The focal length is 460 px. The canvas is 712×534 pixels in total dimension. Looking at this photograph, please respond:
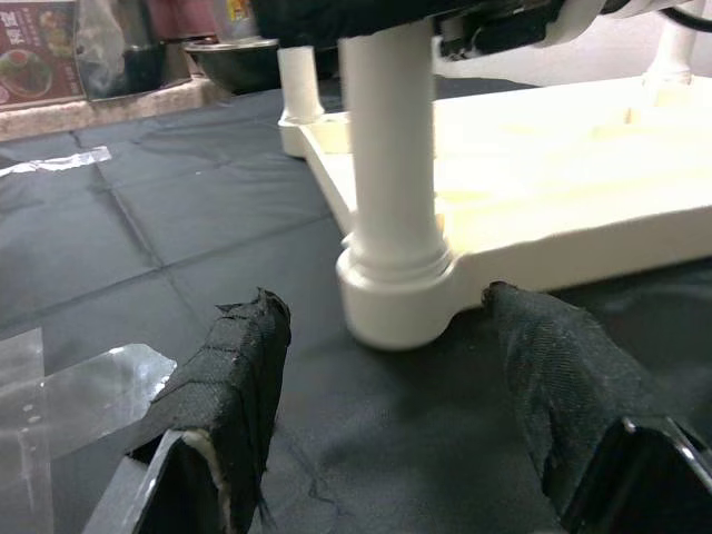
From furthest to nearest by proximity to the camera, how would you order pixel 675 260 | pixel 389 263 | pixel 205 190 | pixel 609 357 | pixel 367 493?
pixel 205 190
pixel 675 260
pixel 389 263
pixel 367 493
pixel 609 357

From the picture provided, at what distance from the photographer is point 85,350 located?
232 millimetres

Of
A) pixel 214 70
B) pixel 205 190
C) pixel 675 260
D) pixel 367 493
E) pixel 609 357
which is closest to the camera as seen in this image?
pixel 609 357

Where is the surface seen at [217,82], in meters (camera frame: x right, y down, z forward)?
(-0.298, -0.387, 0.949)

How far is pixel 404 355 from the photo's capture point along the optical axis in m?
0.213

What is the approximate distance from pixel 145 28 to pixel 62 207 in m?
0.839

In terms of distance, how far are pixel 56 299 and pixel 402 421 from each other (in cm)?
22.8

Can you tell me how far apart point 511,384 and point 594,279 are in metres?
0.176

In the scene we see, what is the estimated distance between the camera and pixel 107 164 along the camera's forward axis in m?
0.512

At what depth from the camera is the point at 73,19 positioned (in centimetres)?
93.5

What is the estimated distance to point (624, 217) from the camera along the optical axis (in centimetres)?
21.7

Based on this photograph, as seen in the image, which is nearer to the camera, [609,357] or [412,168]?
[609,357]

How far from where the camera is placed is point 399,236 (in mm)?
185

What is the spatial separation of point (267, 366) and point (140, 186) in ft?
1.364

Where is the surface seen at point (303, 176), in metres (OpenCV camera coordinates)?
(-0.055, -0.088, 0.441)

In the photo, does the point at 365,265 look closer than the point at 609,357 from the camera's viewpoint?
No

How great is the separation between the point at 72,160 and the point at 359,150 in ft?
1.616

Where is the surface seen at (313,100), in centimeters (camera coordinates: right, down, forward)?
(-4.6, -16.6, 45.3)

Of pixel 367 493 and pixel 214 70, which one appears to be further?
pixel 214 70

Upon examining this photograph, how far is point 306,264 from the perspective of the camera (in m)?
0.292

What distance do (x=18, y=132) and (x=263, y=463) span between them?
111.8 centimetres

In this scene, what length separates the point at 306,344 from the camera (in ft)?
0.734

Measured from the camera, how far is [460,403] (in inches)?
7.30
